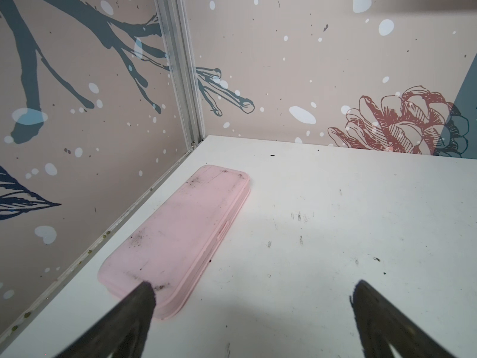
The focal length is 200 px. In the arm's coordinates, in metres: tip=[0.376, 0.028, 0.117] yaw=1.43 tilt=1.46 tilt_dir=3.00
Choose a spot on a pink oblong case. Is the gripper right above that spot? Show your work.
Pink oblong case: at (177, 235)
Going straight down, the gripper lands: below the picture
Offset right in the picture: about -0.083 m
Offset up in the picture: about 0.101 m
Picture right, in the arm's axes = (cos(yaw), sin(yaw)) = (cos(1.43), sin(1.43)) = (0.140, 0.990)
Picture up, in the arm's axes = (-sin(yaw), cos(yaw)) = (-0.990, 0.140)
Move = offset right * picture right + offset up * picture up = -0.083 * (0.140, 0.990) + 0.101 * (-0.990, 0.140) = (-0.112, -0.068) m
New position = tip + move = (0.376, 0.028) + (-0.112, -0.068) = (0.264, -0.040) m
Length of the move = sqrt((-0.112)^2 + (-0.068)^2) = 0.131 m
Lined up (within 0.02 m)? 0.131 >= 0.02, so no
